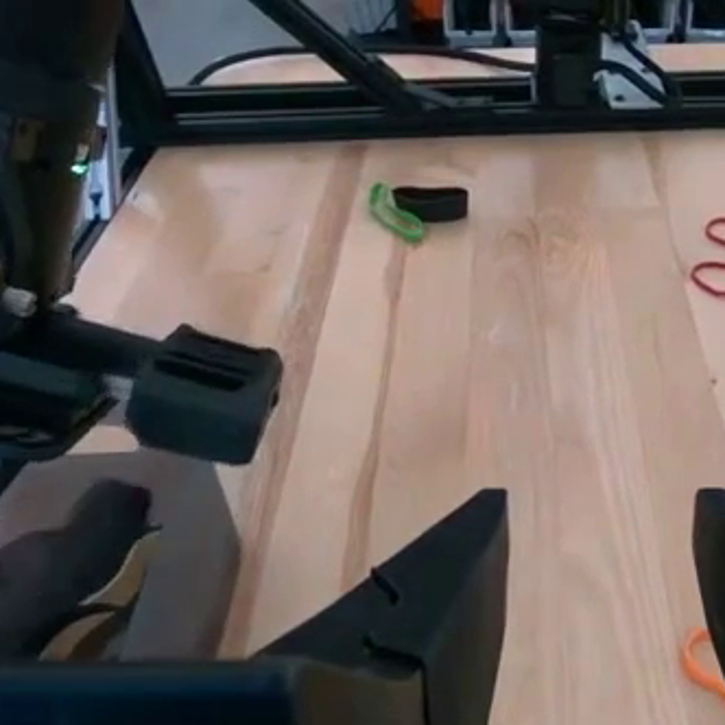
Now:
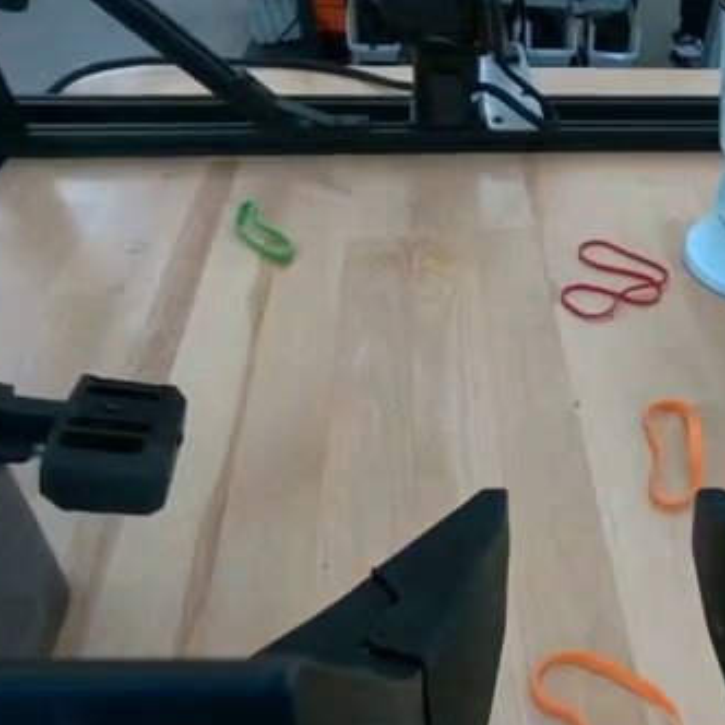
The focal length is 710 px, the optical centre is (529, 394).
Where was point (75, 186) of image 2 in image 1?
[219, 172]
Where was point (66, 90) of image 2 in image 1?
[209, 81]
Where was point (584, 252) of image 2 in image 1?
[712, 229]
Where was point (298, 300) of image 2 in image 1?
[431, 278]
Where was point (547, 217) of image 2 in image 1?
[671, 195]
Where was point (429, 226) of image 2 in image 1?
[554, 205]
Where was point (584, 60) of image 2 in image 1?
[681, 38]
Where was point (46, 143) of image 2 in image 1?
[193, 131]
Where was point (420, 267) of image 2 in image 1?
[547, 246]
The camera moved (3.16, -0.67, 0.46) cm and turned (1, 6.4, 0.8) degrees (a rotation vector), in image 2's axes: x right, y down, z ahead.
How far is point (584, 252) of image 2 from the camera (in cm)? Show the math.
In image 1: (712, 229)
Lens distortion: small
With the camera's turn undone = (712, 229) rotated by (-1, -6.4, -0.8) degrees = (627, 244)
Shift in x = 627 - 584 = 43 px
Pixels from centre = 627 - 529 = 98 px
Depth = (focal length * move right - pixels from centre * move ahead) / shift = (710 * 3.16 - 98 * 0.46) / 43 = (2243.6 - 45.08) / 43 = 2198.52 / 43 = 51.1 cm
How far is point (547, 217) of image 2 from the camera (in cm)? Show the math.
In image 1: (671, 195)
Lens distortion: small
With the camera's turn undone = (671, 195) rotated by (-1, -6.4, -0.8) degrees = (587, 210)
Shift in x = 587 - 547 = 40 px
Pixels from centre = 587 - 529 = 58 px
Depth = (focal length * move right - pixels from centre * move ahead) / shift = (710 * 3.16 - 58 * 0.46) / 40 = (2243.6 - 26.68) / 40 = 2216.92 / 40 = 55.4 cm
